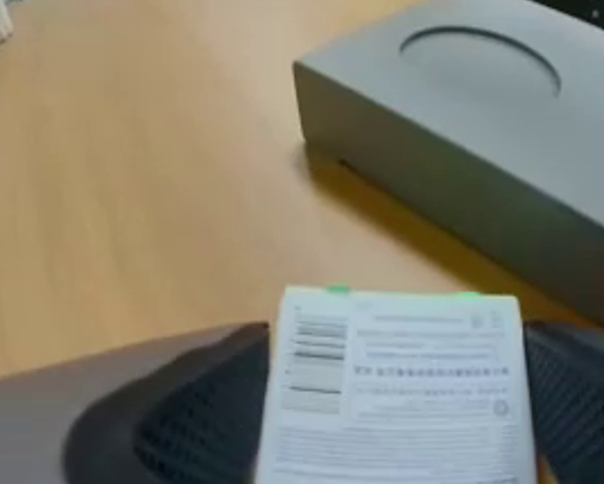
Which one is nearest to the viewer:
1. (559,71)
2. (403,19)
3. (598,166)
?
(598,166)

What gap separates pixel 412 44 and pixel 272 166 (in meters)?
0.112

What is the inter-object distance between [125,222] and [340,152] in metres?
0.126

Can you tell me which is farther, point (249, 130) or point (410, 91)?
point (249, 130)

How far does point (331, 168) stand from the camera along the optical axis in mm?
195

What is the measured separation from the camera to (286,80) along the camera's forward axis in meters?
0.242

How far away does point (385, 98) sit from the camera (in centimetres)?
14.7

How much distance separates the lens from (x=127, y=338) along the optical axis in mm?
158

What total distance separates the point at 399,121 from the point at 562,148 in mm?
77

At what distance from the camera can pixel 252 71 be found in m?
0.252

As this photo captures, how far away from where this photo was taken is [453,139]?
13.0cm

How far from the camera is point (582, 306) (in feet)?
0.417

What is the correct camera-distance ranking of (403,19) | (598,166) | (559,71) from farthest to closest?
(403,19) → (559,71) → (598,166)

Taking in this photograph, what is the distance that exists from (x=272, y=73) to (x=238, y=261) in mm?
157

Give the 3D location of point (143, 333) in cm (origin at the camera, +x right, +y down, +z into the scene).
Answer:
(-7.2, 4.2, 15.8)

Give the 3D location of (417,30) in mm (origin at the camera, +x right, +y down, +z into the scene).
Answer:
(66, -129, 174)

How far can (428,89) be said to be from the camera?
0.148m

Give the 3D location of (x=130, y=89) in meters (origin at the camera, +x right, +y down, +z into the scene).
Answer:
(-0.143, -0.114, 0.255)

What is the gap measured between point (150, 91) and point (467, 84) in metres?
0.232

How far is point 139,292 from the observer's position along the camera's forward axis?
16.9cm

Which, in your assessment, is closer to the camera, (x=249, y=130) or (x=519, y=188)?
(x=519, y=188)

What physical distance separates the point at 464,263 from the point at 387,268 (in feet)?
0.127
